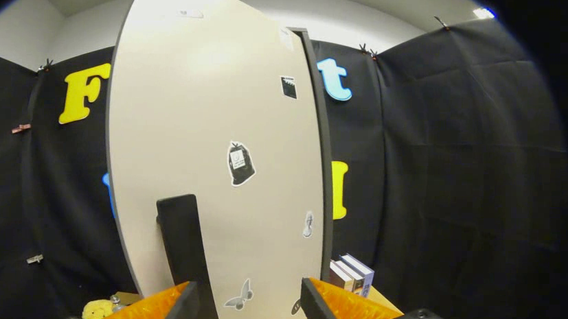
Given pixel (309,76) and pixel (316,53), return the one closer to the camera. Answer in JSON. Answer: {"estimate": "pixel (309,76)"}
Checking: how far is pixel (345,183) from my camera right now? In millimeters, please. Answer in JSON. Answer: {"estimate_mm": 1073}
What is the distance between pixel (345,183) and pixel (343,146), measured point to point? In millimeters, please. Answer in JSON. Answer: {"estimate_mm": 206}
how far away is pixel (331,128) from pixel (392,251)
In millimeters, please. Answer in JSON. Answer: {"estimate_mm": 829}
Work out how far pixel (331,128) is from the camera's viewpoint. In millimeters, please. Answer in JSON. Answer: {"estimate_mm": 1077}
